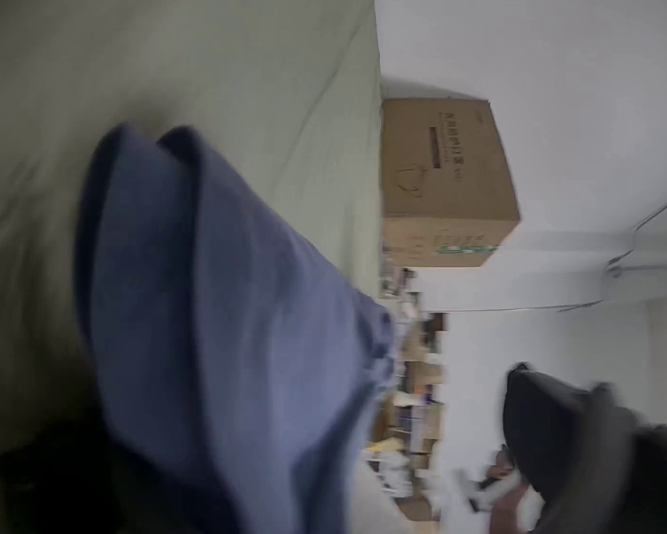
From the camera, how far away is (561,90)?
0.720m

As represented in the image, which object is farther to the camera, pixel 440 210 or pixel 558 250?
pixel 558 250

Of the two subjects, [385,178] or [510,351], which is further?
[510,351]

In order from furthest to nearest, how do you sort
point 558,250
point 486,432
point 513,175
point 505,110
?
point 486,432 > point 558,250 > point 513,175 > point 505,110

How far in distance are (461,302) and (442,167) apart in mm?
2511

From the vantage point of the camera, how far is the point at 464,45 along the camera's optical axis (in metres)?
0.697

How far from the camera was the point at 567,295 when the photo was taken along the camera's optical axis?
257.9 cm

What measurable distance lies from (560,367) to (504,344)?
89.0 centimetres

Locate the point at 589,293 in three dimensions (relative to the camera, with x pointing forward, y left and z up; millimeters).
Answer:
(2483, -3316, -431)

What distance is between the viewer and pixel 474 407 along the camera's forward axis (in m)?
2.611

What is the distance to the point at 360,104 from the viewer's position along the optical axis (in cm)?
41.3

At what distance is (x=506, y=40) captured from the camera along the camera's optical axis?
0.615 m

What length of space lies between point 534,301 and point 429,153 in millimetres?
2906

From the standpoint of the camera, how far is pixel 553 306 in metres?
2.610

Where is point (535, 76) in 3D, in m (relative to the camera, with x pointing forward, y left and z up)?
(0.714, -0.813, 0.782)

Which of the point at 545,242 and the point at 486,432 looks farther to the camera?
the point at 486,432

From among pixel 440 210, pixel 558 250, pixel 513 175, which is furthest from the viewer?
pixel 558 250

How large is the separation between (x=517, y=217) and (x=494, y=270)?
243.7 centimetres

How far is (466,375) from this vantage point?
274.9 centimetres

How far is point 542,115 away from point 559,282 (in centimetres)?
273.8

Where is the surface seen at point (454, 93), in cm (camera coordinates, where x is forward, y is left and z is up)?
(93.6, -51.1, 75.3)

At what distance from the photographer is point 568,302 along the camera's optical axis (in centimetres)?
255.7

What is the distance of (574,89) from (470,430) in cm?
332.6
